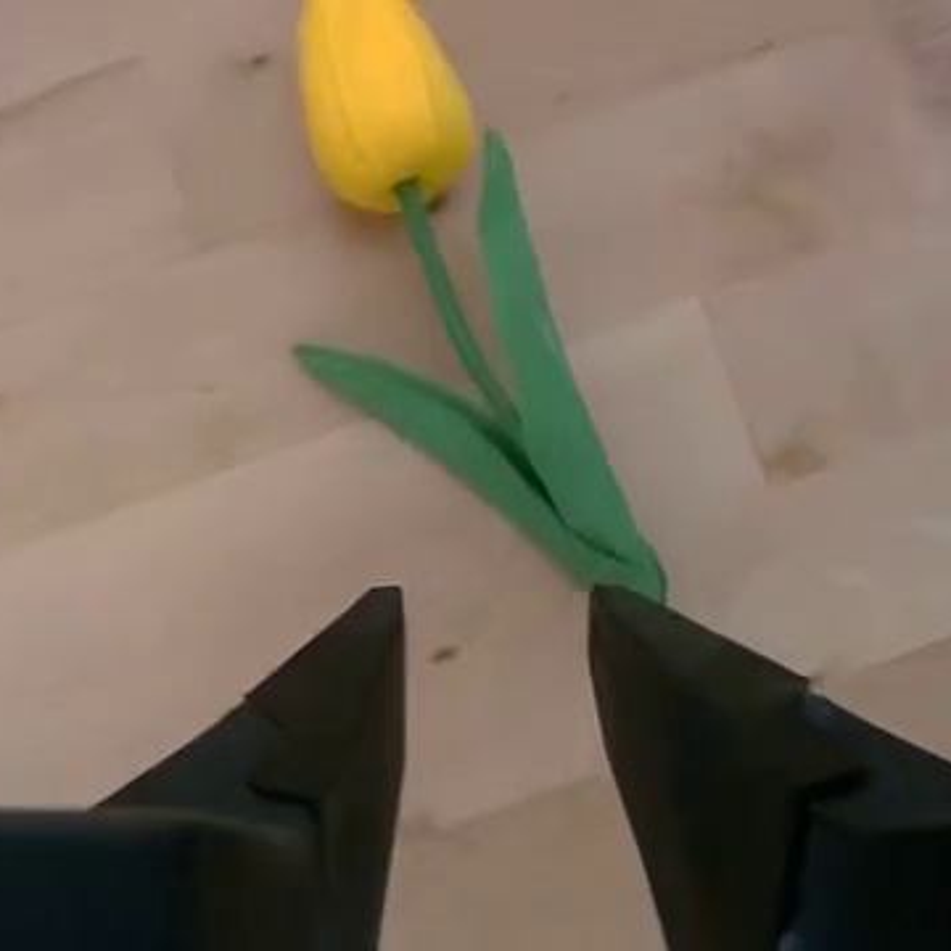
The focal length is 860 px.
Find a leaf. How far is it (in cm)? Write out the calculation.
Location: (418, 408)
Opposite edges: (343, 352), (650, 590)
Apparent size = √((650 − 343)² + (590 − 352)²) = 388 px
Real size ≈ 8.8 cm
Depth = focal length × real size / apparent size = 860 × 8.8 / 388 = 19.5 cm
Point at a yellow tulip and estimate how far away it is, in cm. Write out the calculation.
Location: (389, 120)
Opposite edges: (308, 113), (462, 89)
Apparent size = √((462 − 308)² + (113 − 89)²) = 156 px
Real size ≈ 3.3 cm
Depth = focal length × real size / apparent size = 860 × 3.3 / 156 = 18.2 cm
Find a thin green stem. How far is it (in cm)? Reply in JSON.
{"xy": [442, 289], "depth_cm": 19.0}
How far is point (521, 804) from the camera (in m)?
0.20
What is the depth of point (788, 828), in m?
0.06
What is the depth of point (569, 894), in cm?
19.9
